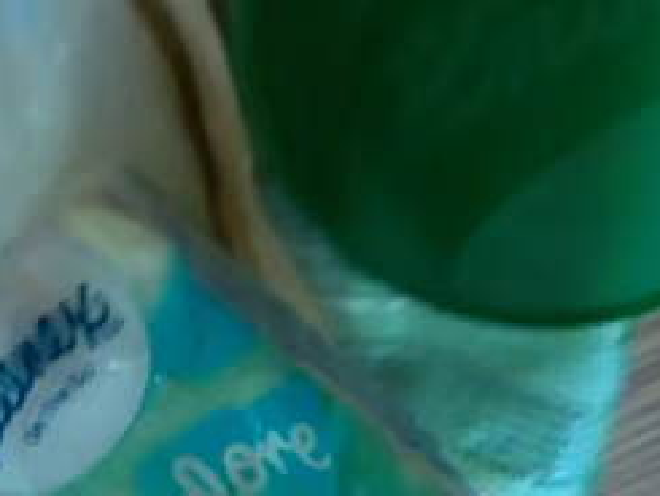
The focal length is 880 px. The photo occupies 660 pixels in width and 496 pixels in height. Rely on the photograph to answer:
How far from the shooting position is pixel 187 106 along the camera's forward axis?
13.4 cm

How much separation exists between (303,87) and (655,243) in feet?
0.129

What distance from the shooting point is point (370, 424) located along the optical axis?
12.2 centimetres

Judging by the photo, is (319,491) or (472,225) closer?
(472,225)

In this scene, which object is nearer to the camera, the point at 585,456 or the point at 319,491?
the point at 319,491

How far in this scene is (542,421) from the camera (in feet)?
0.504

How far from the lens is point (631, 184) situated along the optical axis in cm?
8.9

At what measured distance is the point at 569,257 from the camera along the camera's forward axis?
90mm

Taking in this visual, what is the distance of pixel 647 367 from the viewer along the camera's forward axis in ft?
0.642

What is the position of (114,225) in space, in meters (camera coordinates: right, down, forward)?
(-0.028, -0.003, 0.112)

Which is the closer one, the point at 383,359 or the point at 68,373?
the point at 68,373

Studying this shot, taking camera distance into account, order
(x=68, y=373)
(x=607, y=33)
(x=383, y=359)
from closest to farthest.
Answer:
(x=607, y=33) → (x=68, y=373) → (x=383, y=359)

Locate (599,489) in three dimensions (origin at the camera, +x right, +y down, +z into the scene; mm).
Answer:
(64, 57, 208)

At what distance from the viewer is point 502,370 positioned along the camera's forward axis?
153 millimetres

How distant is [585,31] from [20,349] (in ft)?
0.249

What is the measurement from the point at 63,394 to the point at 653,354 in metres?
0.136

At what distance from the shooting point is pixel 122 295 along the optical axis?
4.30 inches

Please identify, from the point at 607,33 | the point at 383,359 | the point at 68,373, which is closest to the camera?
the point at 607,33

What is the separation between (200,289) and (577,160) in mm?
50

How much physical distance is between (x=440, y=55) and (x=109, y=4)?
6.4cm

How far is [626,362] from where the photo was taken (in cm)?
19.6

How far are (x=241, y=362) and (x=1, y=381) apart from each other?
1.22 inches

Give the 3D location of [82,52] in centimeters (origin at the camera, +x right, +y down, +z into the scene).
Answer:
(-3.6, -2.8, 12.6)
